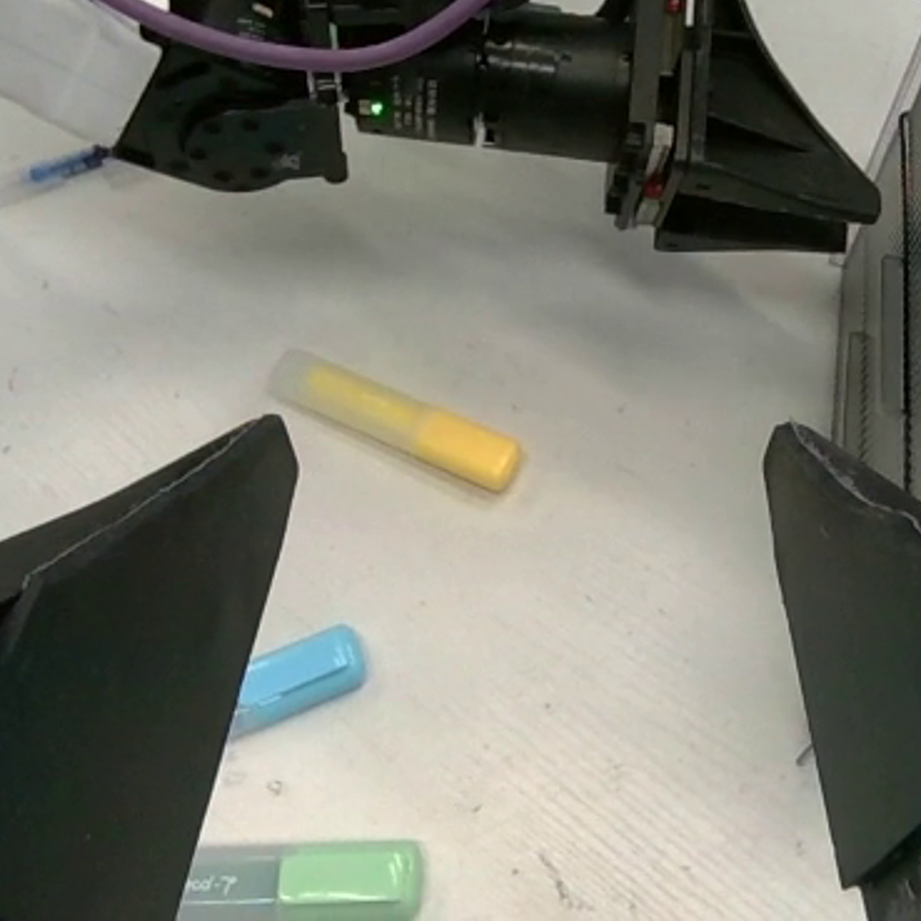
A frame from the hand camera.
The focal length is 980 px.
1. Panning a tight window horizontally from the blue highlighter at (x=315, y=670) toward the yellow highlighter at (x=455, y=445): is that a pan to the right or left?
Right.
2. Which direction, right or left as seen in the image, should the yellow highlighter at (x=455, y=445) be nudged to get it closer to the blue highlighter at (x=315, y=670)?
Left.
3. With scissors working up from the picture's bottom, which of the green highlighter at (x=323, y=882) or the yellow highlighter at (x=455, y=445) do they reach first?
The green highlighter.
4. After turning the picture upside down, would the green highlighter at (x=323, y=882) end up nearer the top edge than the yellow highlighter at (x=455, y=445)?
Yes.
